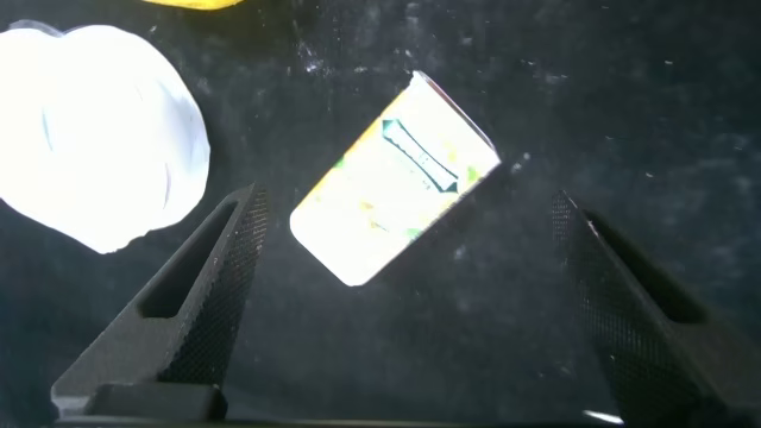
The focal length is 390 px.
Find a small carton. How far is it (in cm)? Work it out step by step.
Location: (392, 178)
Endpoints: (322, 263), (462, 111)
Apparent size = √((462 − 322)² + (263 − 111)²) = 207 px
True size ≈ 8.2 cm
Distance from the camera = focal length × true size / apparent size = 390 × 8.2 / 207 = 15.4 cm
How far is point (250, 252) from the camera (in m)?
0.112
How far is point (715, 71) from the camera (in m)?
0.142
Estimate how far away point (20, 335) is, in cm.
27.5
